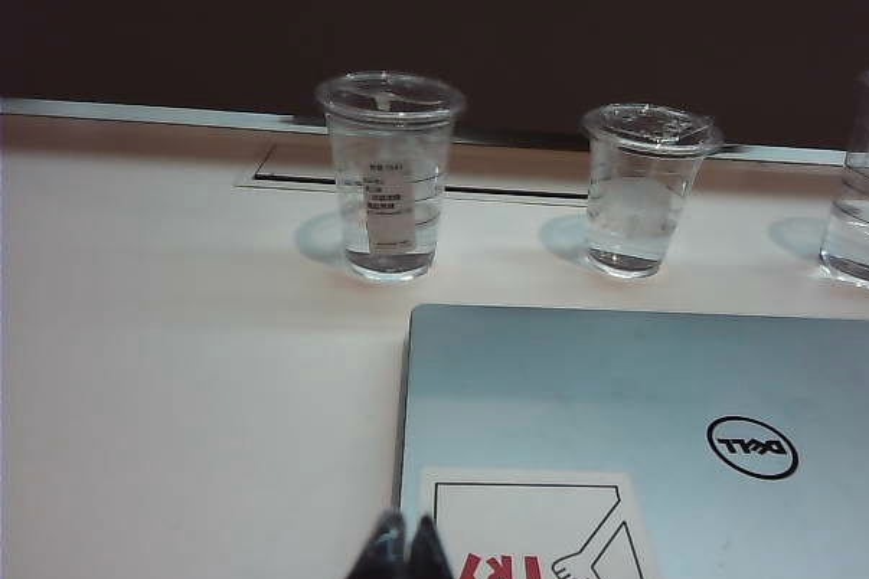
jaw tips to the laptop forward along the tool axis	0.18 m.
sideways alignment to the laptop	0.14 m to the right.
